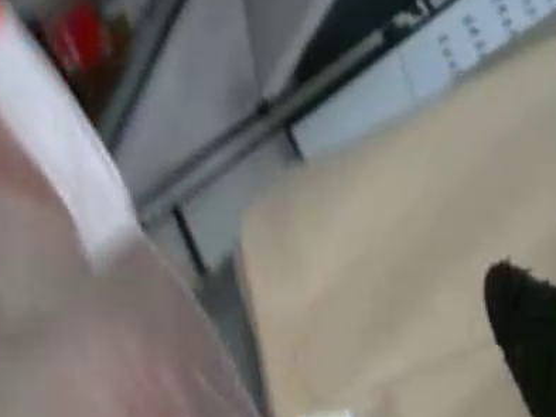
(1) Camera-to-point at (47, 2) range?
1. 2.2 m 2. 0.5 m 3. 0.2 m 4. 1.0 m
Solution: 1. 2.2 m
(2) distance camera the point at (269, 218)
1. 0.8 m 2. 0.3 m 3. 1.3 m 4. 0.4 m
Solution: 1. 0.8 m
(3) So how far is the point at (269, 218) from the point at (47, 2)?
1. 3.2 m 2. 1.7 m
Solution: 2. 1.7 m
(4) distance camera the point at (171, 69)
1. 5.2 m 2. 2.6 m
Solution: 2. 2.6 m
